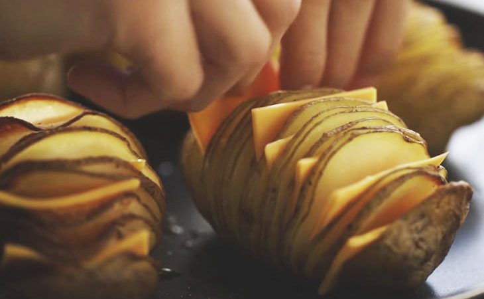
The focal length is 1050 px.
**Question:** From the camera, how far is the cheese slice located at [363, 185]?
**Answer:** Around 316 millimeters

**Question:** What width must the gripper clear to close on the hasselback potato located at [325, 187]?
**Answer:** Around 61 millimeters

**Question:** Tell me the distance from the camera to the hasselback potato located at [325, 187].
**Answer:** Around 324 millimeters

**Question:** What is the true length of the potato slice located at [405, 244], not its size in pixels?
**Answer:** Around 55 millimeters

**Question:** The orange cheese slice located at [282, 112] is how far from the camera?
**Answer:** Around 347 millimeters

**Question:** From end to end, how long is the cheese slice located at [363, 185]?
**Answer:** Around 46 millimeters

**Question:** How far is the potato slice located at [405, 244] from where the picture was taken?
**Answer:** Around 315 millimeters

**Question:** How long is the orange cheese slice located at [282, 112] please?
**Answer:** Around 42 millimeters

